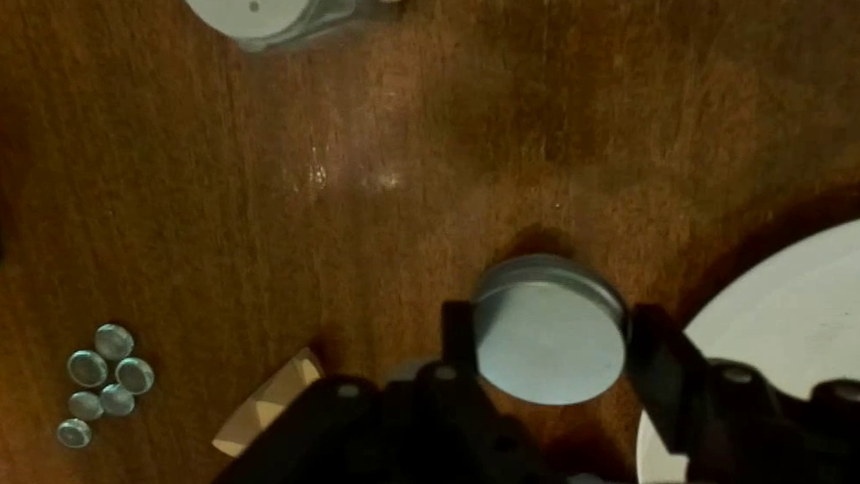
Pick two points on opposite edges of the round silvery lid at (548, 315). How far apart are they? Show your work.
Physical size ≈ 4.1 cm
Opposite edges: (548, 255), (548, 405)
Size in pixels = 405 - 255 = 150 px
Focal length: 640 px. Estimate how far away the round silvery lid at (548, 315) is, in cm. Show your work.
Distance from the camera = focal length · physical size / size in pixels = 640 · 4.1 / 150 = 17.5 cm
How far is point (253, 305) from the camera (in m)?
0.322
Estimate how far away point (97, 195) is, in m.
0.308
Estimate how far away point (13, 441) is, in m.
0.369
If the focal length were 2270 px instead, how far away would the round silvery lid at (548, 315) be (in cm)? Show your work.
Distance from the camera = focal length · physical size / size in pixels = 2270 · 4.1 / 150 = 62.0 cm
